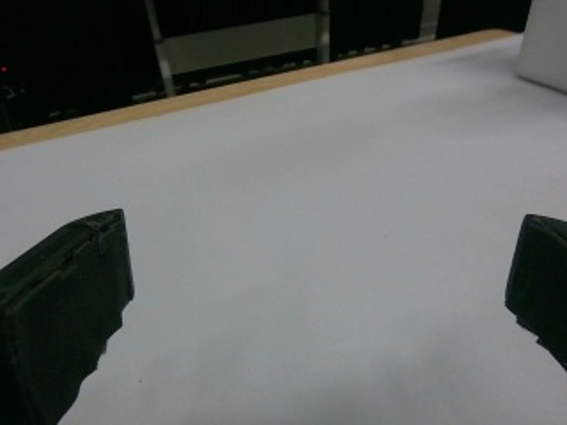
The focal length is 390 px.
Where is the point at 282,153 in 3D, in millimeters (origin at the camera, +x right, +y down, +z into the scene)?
(-1, -50, 328)

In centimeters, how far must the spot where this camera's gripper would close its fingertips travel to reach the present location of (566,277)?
6.0

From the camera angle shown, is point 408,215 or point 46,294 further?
point 408,215

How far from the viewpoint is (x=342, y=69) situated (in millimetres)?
536

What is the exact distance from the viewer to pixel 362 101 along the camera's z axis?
1.318 ft

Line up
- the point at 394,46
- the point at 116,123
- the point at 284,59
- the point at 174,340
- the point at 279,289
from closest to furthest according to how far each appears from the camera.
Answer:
the point at 174,340 → the point at 279,289 → the point at 116,123 → the point at 284,59 → the point at 394,46

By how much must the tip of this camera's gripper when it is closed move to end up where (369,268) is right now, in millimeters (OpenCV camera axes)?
(40, 24, 108)

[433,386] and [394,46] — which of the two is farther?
[394,46]

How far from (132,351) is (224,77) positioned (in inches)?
81.27

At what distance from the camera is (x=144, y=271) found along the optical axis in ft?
0.748

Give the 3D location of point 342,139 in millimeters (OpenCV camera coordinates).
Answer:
(53, -65, 343)

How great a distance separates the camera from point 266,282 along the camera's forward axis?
21.6cm

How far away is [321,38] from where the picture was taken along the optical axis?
1772 mm

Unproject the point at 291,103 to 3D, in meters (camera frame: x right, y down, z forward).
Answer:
(0.008, -0.116, 0.409)

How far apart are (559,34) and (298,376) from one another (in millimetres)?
415

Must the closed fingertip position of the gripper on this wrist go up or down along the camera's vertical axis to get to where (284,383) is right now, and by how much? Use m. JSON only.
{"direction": "down", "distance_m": 0.068}

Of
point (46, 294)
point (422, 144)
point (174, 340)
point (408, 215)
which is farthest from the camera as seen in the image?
point (422, 144)

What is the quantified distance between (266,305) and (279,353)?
29 mm

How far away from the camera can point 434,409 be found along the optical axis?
6.21 inches

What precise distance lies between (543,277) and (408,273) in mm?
141

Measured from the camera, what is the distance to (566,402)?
0.157m

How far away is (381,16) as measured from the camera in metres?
2.355

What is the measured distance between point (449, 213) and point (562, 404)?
12.6 centimetres

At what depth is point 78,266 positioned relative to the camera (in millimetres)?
72

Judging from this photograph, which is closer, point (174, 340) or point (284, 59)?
point (174, 340)

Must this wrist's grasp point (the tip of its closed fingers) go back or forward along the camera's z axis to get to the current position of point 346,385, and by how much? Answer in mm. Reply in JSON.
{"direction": "forward", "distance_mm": 55}

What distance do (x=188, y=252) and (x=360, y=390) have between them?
129mm
